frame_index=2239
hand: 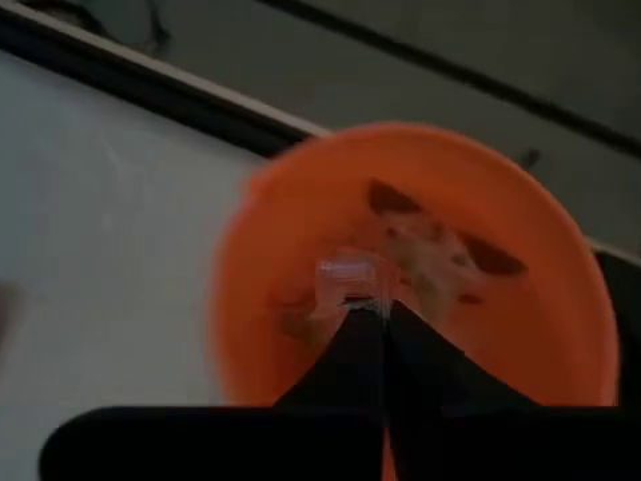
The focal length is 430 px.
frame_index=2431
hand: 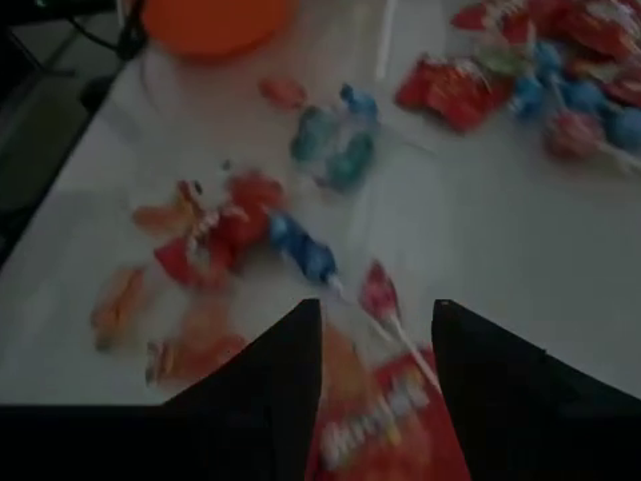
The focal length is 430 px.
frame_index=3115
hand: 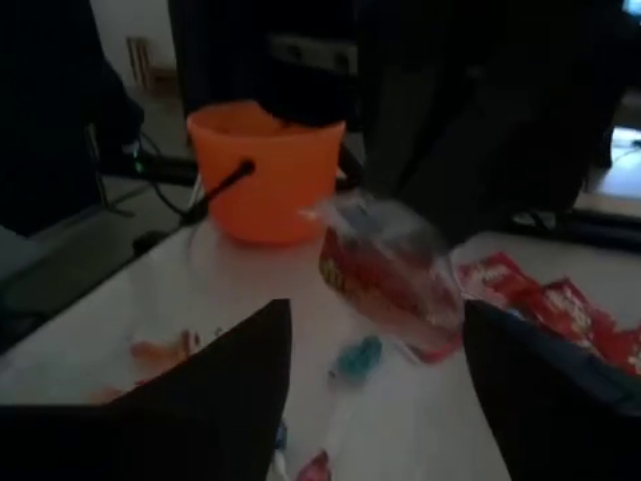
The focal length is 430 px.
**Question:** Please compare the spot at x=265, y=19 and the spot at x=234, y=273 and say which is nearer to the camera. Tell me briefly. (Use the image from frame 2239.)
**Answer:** The spot at x=234, y=273.

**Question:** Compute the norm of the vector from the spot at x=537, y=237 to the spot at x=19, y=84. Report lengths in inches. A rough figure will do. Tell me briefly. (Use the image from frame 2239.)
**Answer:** That's roughly 13 inches.

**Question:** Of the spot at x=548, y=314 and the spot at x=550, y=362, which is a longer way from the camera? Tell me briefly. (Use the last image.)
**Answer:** The spot at x=548, y=314 is the farther one.

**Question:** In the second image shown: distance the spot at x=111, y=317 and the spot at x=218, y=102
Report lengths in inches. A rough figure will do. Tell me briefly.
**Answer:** Estimated: 8 inches.

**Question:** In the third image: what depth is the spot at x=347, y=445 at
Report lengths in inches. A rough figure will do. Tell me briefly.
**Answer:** 11 inches or so.

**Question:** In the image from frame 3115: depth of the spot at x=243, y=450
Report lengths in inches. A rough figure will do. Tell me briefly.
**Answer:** The camera is 3 inches from the spot at x=243, y=450.

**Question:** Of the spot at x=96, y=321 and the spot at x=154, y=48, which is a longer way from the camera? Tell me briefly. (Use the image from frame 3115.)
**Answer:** The farther one is the spot at x=154, y=48.

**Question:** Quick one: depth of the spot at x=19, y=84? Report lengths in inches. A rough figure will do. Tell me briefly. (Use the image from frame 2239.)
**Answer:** Looks like 12 inches.

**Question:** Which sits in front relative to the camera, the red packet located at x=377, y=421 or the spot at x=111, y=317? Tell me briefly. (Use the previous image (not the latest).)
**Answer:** Pretty sure it's the red packet located at x=377, y=421.

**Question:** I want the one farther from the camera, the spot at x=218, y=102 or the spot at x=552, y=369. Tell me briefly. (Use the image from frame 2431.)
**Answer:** The spot at x=218, y=102 is deeper.

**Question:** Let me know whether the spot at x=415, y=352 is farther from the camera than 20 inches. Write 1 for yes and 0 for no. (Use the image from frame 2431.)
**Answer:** 0

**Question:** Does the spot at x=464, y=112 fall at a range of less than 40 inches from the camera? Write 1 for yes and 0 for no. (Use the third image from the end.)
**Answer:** 0

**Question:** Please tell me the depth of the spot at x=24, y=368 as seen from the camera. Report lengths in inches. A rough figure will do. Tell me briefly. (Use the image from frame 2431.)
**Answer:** Looks like 11 inches.

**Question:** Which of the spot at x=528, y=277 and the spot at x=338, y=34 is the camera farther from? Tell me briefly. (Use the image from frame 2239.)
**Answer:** Farther: the spot at x=338, y=34

